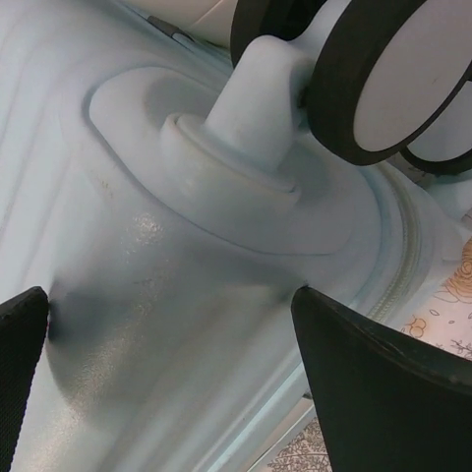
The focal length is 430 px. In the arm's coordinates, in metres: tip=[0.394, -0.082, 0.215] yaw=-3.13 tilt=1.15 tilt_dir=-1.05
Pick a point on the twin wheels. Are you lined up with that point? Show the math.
Twin wheels: pixel (393, 69)
Spot straight below the gripper: (172, 293)
Offset right in the picture ≈ 0.069 m
Offset up in the picture ≈ 0.063 m
Picture right, in the arm's axes = (cos(yaw), sin(yaw)) = (cos(-3.13), sin(-3.13)) = (-1.000, -0.012)
Picture up, in the arm's axes = (-sin(yaw), cos(yaw)) = (0.012, -1.000)
Move = offset right · picture right + offset up · picture up = 0.069 · (-1.000, -0.012) + 0.063 · (0.012, -1.000) = (-0.068, -0.064) m
Target = tip + move = (0.394, -0.082) + (-0.068, -0.064) = (0.326, -0.146) m
Length of the move = √((-0.068)² + (-0.064)²) = 0.093 m
Lined up (within 0.02 m)? 0.093 ≥ 0.02, so no
